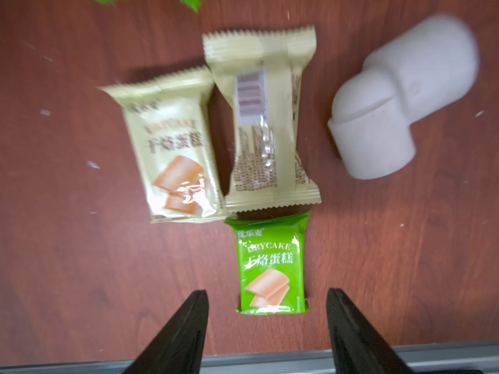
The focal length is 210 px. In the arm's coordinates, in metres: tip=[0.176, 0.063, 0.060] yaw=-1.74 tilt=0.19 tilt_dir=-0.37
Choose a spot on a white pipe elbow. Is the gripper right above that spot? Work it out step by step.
White pipe elbow: pixel (404, 97)
Where the gripper would land: (270, 254)
Offset right in the picture ≈ 0.056 m
Offset up in the picture ≈ 0.084 m
Picture right, in the arm's axes = (cos(yaw), sin(yaw)) = (cos(-1.74), sin(-1.74)) = (-0.168, -0.986)
Picture up, in the arm's axes = (-sin(yaw), cos(yaw)) = (0.986, -0.168)
Move = offset right × picture right + offset up × picture up = 0.056 × (-0.168, -0.986) + 0.084 × (0.986, -0.168) = (0.073, -0.069) m
New position = tip + move = (0.176, 0.063) + (0.073, -0.069) = (0.249, -0.006) m
Length of the move = √(0.073² + (-0.069)²) = 0.100 m
Lined up (within 0.02 m)? 0.100 ≥ 0.02, so no
